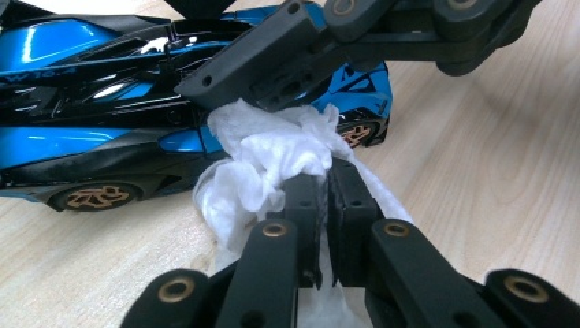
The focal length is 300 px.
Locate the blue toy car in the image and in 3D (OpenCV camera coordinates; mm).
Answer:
(103,129), at (-54, -10, 85)

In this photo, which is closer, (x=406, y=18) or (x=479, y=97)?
(x=406, y=18)

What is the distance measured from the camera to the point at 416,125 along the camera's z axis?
5.62 inches

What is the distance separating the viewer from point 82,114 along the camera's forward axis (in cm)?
8.5

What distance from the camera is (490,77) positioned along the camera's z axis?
16.9cm

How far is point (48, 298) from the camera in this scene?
0.087 m

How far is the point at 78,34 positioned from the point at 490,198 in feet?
0.567

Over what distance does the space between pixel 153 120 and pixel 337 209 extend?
0.194ft

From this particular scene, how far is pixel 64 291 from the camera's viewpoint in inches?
3.50

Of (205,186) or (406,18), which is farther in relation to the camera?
(205,186)

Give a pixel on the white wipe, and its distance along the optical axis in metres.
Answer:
(274,155), 0.082 metres

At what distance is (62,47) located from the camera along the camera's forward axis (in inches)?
3.75

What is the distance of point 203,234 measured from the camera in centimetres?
10.3

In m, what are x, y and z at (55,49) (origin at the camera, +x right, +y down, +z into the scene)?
(-0.075, -0.037, 0.095)

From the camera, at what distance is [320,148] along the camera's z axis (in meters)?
0.086

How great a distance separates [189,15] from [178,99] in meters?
0.040

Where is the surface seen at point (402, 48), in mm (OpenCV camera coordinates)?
(24, -25, 64)

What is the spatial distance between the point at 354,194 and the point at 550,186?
129 mm

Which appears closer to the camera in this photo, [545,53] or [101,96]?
[101,96]
